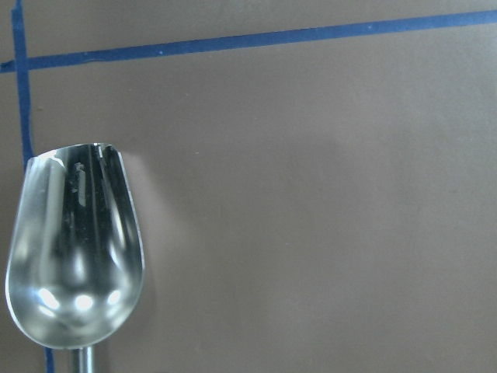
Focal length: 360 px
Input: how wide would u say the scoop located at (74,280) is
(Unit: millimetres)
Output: roughly 97 mm
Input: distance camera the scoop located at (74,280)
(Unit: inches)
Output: roughly 10.4 in
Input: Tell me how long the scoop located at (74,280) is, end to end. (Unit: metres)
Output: roughly 0.158 m
